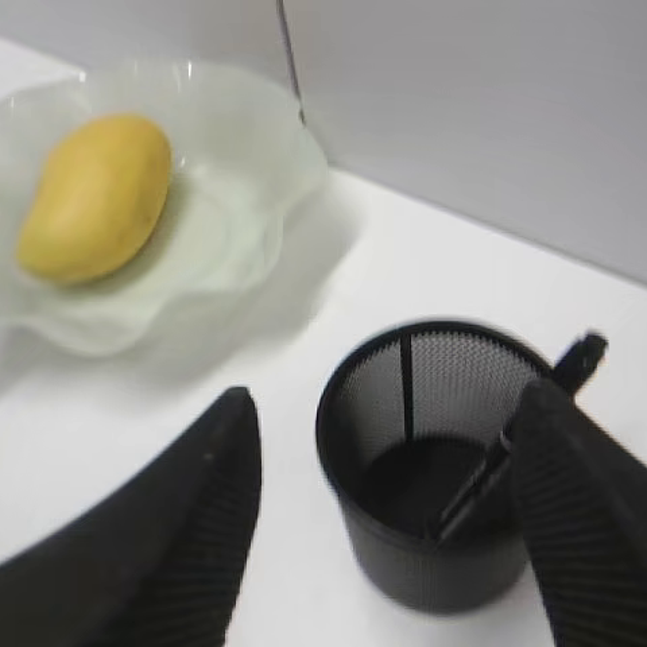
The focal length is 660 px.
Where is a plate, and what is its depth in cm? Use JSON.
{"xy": [248, 161], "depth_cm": 38.7}
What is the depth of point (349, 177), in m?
0.398
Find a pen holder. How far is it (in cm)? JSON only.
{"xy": [415, 405], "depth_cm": 27.5}
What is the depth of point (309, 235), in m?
0.366
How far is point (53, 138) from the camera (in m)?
0.389
